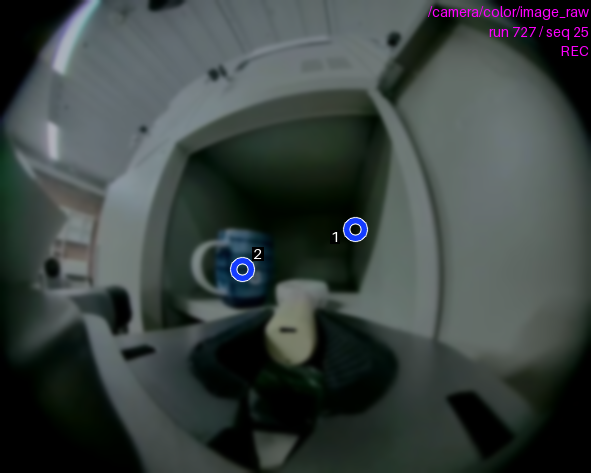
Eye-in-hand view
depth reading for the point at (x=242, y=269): 6 inches.
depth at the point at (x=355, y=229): 13 inches.
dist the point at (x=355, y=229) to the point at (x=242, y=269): 11 inches.
